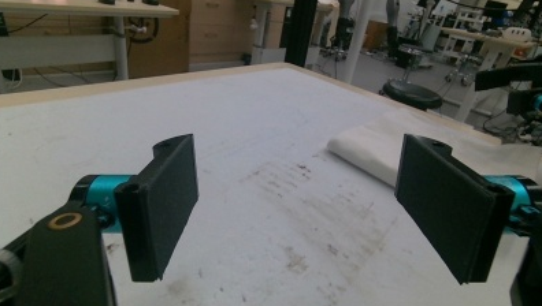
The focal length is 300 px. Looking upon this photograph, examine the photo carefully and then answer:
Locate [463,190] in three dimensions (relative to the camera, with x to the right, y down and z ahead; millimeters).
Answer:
(49, 10, 75)

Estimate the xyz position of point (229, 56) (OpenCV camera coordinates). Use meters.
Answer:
(-0.406, -0.941, 2.887)

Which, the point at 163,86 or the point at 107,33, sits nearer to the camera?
the point at 163,86

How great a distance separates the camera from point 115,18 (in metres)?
1.609

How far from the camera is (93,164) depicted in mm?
252

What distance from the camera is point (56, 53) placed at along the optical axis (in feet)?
4.999

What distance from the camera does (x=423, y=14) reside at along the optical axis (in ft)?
13.172

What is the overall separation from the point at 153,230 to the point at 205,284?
11.5cm

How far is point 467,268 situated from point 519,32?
135.40 inches

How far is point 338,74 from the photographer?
2.432m

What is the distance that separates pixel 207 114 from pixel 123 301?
254mm

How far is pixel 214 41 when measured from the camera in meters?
2.701

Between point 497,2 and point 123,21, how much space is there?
15.664ft

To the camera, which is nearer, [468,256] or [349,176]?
[468,256]

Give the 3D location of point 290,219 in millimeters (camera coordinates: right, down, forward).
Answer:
(15, 52, 232)

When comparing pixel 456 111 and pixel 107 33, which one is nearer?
pixel 107 33

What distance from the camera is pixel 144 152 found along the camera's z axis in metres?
0.280

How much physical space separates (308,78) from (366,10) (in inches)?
70.22

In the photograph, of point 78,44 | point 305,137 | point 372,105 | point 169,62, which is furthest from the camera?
point 169,62

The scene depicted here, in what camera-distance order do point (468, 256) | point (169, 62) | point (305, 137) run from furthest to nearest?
1. point (169, 62)
2. point (305, 137)
3. point (468, 256)

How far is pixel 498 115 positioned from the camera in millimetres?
2811

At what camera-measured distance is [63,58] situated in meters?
1.552

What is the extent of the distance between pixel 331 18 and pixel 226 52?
104.8 cm
